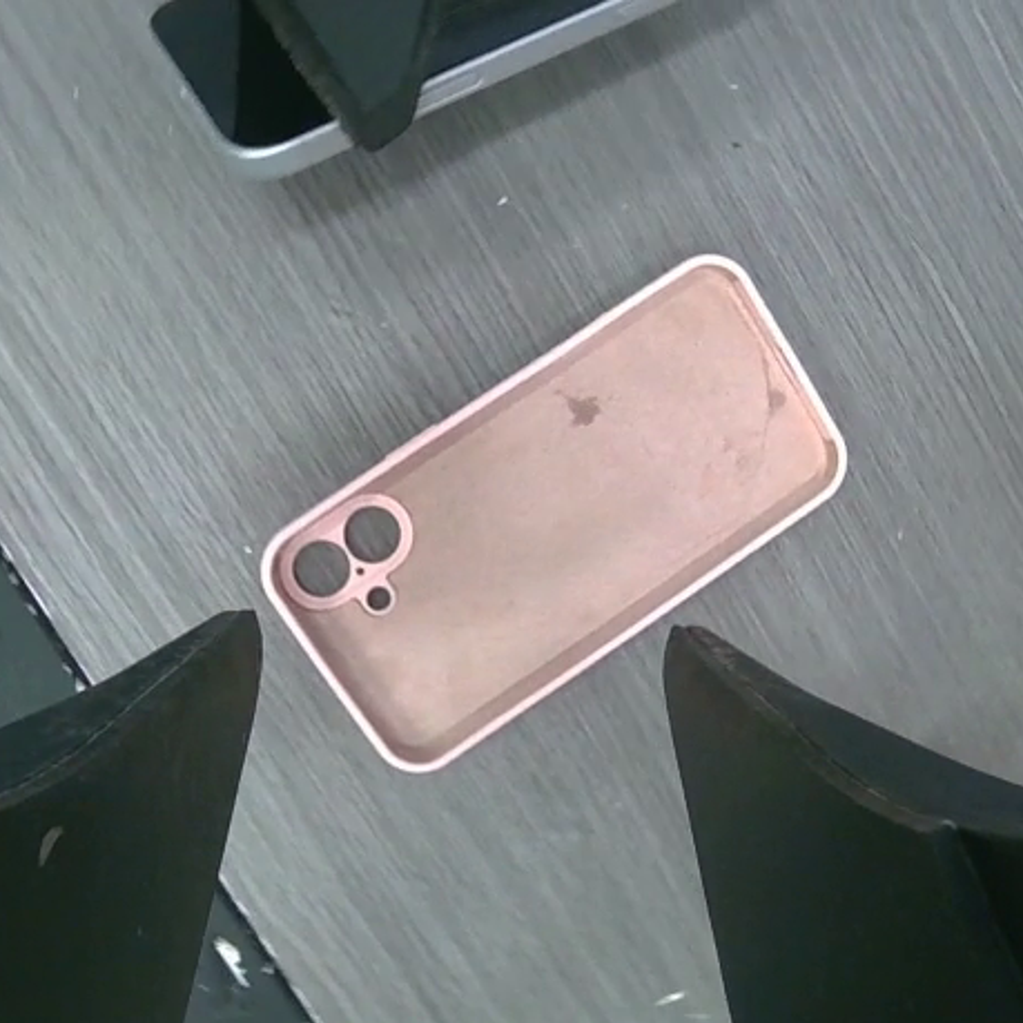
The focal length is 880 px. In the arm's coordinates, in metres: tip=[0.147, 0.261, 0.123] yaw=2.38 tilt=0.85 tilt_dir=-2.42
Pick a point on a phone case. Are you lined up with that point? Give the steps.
Phone case: at (556, 513)
Going straight down, the gripper lands at: (428, 585)
Gap right in the picture: about 0.038 m
Gap up in the picture: about 0.021 m
Picture right, in the arm's axes = (cos(yaw), sin(yaw)) = (cos(2.38), sin(2.38)) = (-0.724, 0.690)
Picture up, in the arm's axes = (-sin(yaw), cos(yaw)) = (-0.690, -0.724)
Move = gap right * picture right + gap up * picture up = 0.038 * (-0.724, 0.690) + 0.021 * (-0.690, -0.724) = (-0.042, 0.011) m
New position = tip + move = (0.147, 0.261) + (-0.042, 0.011) = (0.105, 0.272) m
Length of the move = sqrt((-0.042)^2 + 0.011^2) = 0.043 m
Lined up (within 0.02 m)? 0.043 >= 0.02, so no
